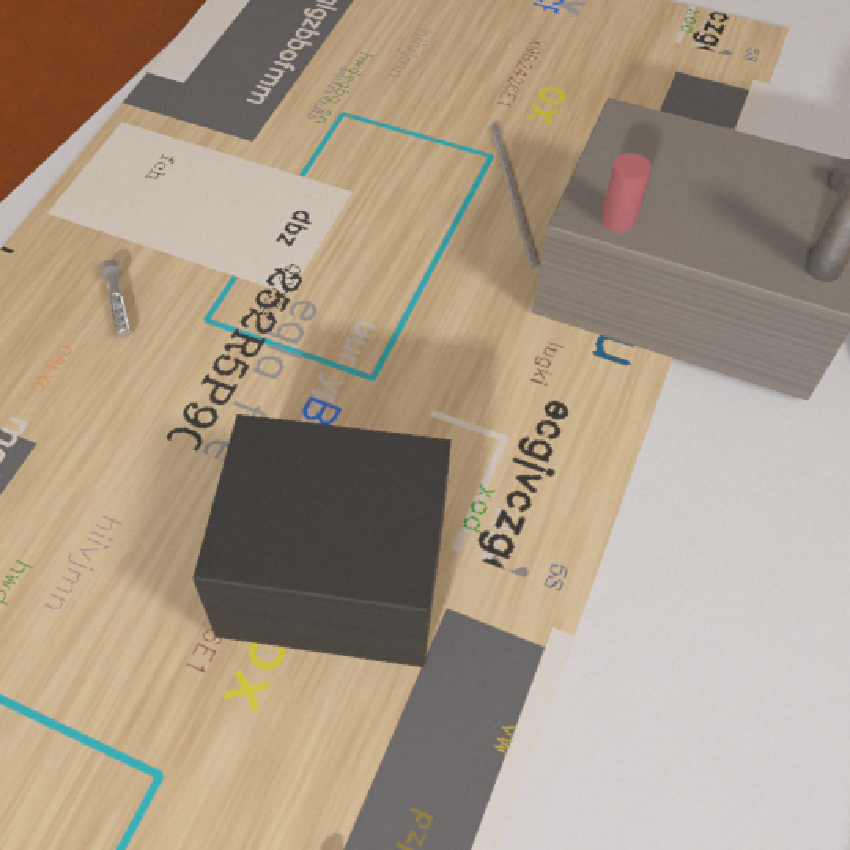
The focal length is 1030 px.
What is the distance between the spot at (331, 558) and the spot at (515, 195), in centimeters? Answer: 18 centimeters.
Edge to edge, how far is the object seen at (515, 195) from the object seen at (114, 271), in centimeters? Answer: 14 centimeters.
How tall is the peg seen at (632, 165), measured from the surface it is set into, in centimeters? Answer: 2 centimeters.
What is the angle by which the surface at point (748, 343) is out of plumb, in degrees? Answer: 0 deg.
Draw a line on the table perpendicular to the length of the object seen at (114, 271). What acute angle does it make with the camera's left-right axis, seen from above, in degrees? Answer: 20 deg.
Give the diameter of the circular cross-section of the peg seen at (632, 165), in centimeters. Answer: 1 centimeter.
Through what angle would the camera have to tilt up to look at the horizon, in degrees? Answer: 57 deg.
